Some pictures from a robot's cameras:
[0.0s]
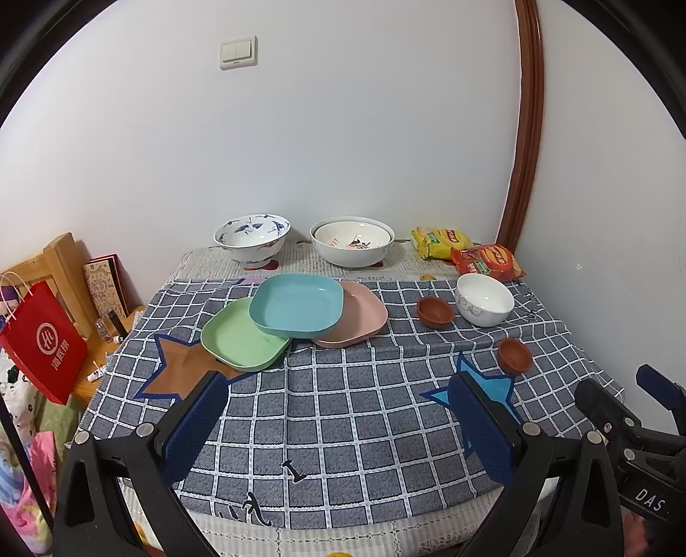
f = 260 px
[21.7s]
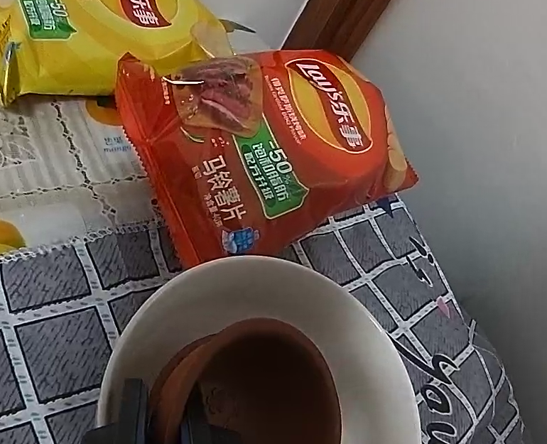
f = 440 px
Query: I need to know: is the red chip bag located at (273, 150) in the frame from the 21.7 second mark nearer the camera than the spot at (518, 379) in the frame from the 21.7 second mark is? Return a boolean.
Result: True
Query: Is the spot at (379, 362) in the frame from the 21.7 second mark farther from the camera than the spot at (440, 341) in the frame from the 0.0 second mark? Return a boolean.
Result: False
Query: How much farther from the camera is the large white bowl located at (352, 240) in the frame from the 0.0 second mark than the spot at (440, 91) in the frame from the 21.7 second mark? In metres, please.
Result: 0.249 metres
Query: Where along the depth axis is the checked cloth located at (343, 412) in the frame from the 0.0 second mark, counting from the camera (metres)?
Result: Roughly 0.319 metres
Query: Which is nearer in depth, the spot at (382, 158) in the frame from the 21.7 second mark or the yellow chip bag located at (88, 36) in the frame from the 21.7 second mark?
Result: The yellow chip bag located at (88, 36) in the frame from the 21.7 second mark
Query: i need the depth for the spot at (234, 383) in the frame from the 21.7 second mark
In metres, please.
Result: Roughly 0.131 metres
